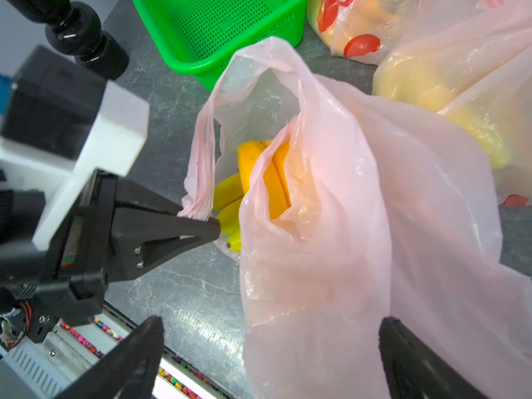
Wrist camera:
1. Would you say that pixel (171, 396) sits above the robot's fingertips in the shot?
No.
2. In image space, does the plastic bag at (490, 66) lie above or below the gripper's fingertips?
The plastic bag at (490, 66) appears above the gripper's fingertips in the picture.
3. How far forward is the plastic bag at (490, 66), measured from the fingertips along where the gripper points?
The plastic bag at (490, 66): 17.0 cm.
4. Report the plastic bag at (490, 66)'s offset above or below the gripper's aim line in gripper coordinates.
You'd move 9.6 cm up.
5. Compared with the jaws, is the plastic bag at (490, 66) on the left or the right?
Confirmed: right.
